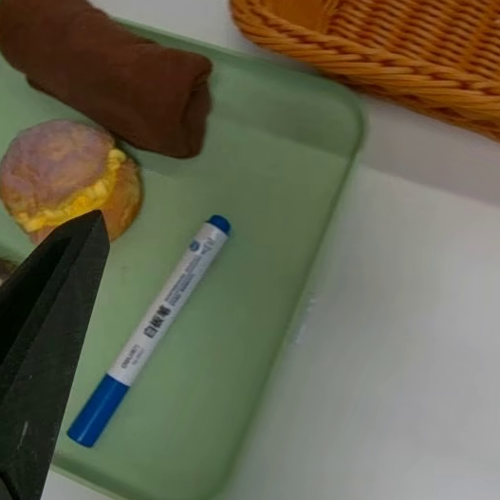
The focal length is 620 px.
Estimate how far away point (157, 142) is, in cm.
35.1
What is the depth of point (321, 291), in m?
0.354
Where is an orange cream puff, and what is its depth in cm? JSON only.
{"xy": [69, 175], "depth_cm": 32.7}
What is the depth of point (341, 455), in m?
0.326
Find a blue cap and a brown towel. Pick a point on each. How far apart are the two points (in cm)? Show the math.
Blue cap: at (95, 415), depth ≈ 32.7 cm
Brown towel: at (133, 83), depth ≈ 33.2 cm
Offset in the image plane ≈ 17.9 cm
Depth offset = 33.2 − 32.7 = 0.5 cm
Total distance = √(offset in the image plane² + depth offset²) = √(17.9² + 0.5²) = 17.9 cm
